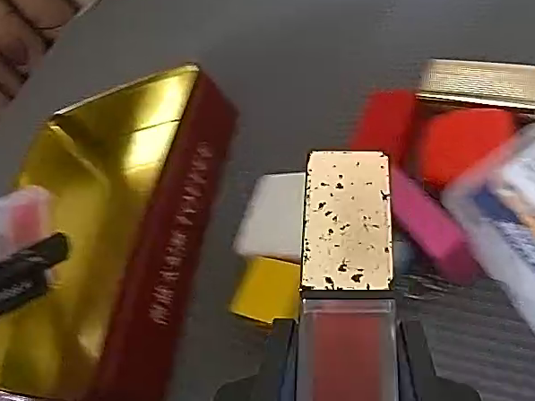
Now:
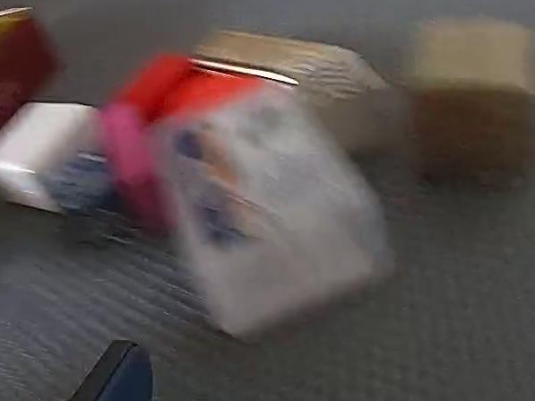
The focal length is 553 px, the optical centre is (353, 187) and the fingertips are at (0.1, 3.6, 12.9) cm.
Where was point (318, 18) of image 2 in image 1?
[493, 21]
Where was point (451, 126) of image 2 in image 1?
out of view
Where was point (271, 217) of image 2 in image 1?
out of view
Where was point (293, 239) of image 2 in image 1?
out of view
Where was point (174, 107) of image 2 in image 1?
[433, 158]
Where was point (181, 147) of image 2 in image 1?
[494, 213]
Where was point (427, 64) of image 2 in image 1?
out of view
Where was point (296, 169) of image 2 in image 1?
out of view
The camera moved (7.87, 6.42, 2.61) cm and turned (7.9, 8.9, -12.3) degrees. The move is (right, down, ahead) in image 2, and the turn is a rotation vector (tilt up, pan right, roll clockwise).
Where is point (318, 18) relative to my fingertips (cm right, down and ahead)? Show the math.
Same point in image 1: (493, 21)
Lens distortion: too large to triangulate
Estimated depth ≈ 32.2 cm
Right of the camera ≈ -2.1 cm
Down from the camera ≈ -10.2 cm
From the fingertips = (right, down, depth) - fingertips = (-2.1, -10.2, 32.2) - (0.1, 3.6, 12.9) = (-2.2, -13.8, 19.3) cm
Between the fingers? no
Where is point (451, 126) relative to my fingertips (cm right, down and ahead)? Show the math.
Same point in image 1: out of view, so can't triangulate
Estimated depth ≈ 20.8 cm
Right of the camera = (x - centre x) * depth / focal length = (451 - 353) * 20.8 / 553 = 3.7 cm
Down from the camera = (y - centre y) * depth / focal length = (126 - 187) * 20.8 / 553 = -2.3 cm
From the fingertips = (right, down, depth) - fingertips = (3.7, -2.3, 20.8) - (0.1, 3.6, 12.9) = (3.6, -5.9, 7.9) cm
Between the fingers? no
